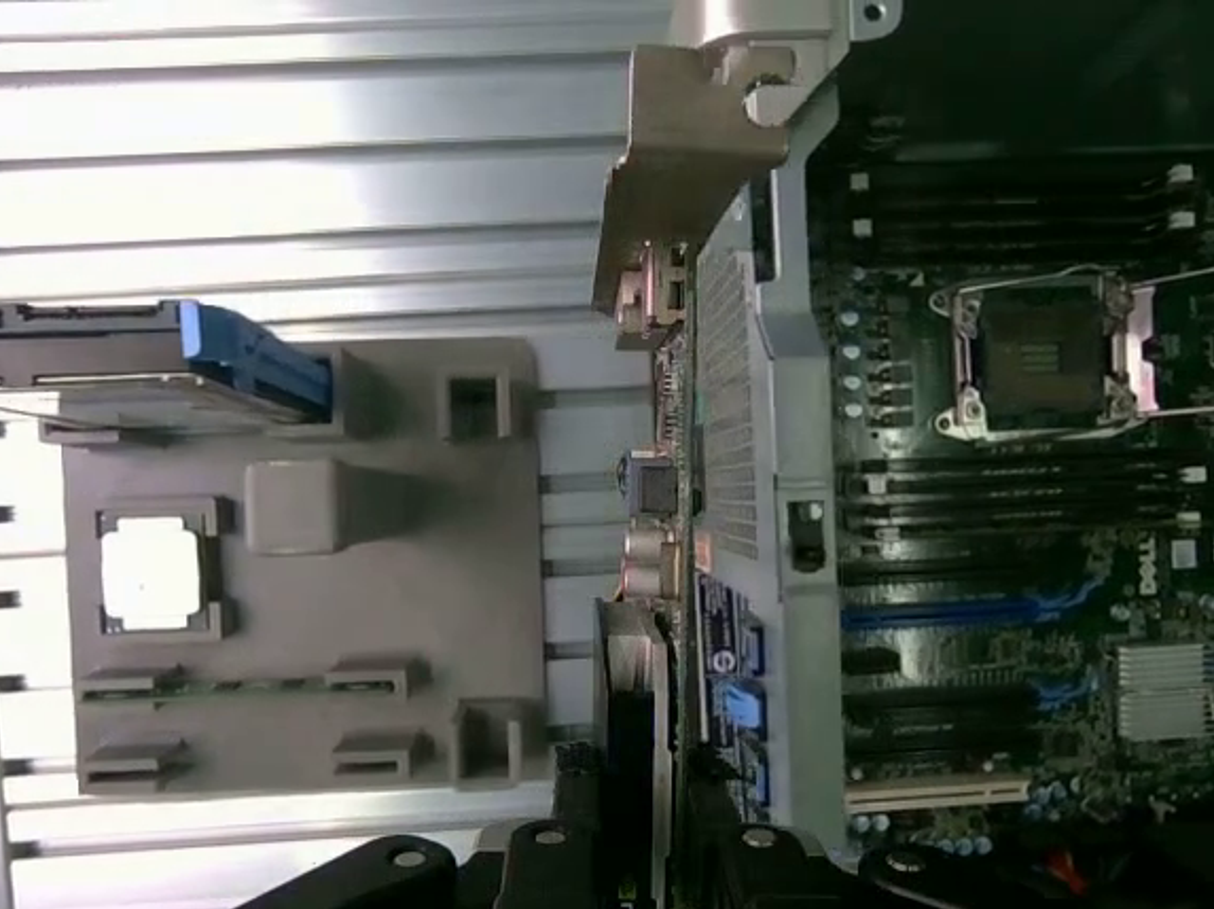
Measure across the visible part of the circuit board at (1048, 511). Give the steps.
True size ≈ 30.6 cm
Endpoints: (1046, 167), (1050, 826)
Size in pixels = √((1050 - 1046)² + (826 - 167)²) = 659 px
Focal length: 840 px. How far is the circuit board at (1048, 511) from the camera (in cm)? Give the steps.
Distance from the camera = focal length · true size / size in pixels = 840 · 30.6 / 659 = 39.0 cm
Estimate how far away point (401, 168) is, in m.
0.392
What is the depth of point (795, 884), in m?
0.095
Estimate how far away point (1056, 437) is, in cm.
38.6
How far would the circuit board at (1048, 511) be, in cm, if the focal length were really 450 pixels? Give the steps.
Distance from the camera = focal length · true size / size in pixels = 450 · 30.6 / 659 = 20.9 cm
